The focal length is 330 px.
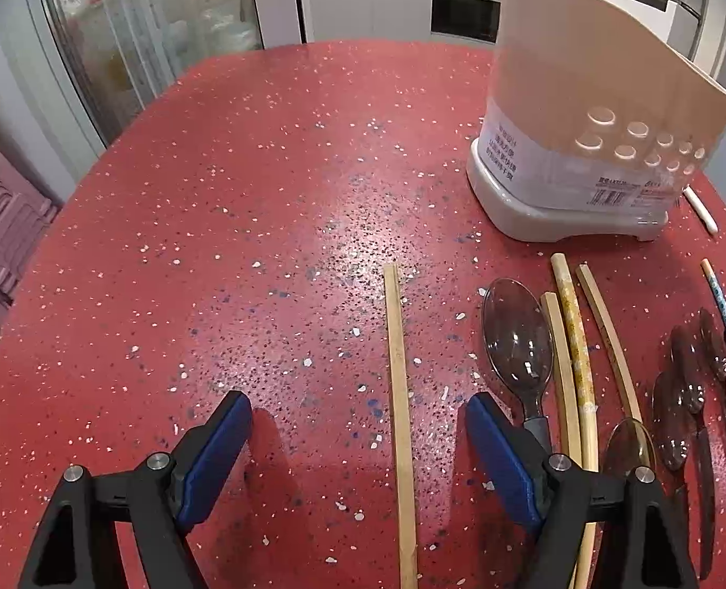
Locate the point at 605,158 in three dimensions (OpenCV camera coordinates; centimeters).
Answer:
(11.2, -6.4, 10.9)

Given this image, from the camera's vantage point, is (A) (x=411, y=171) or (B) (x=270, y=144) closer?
(A) (x=411, y=171)

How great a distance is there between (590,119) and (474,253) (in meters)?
0.089

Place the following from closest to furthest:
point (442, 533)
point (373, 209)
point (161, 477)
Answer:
point (161, 477)
point (442, 533)
point (373, 209)

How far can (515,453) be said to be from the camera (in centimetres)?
7.4

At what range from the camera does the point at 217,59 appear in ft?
1.292

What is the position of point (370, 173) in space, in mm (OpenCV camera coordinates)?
(5, -75, 191)

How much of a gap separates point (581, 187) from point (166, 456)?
7.70 inches

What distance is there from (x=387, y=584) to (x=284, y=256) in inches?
6.06

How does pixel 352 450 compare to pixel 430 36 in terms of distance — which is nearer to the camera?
pixel 352 450

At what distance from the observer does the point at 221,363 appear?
131mm

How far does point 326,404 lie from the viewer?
0.397 feet

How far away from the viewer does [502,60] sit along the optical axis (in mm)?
113

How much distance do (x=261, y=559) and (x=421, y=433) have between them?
0.265 ft

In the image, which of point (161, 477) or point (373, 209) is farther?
point (373, 209)

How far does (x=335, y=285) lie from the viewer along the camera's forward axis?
0.490 feet

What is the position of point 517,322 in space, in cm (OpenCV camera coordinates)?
(6.4, 1.1, 12.4)

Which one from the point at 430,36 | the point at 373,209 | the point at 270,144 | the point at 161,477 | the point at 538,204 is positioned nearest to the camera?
the point at 161,477

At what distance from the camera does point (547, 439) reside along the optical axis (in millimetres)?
101

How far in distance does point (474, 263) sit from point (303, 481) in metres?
0.124

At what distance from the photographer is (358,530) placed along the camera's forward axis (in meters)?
0.095

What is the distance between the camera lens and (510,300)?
5.11 inches

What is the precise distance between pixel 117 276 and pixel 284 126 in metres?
0.167
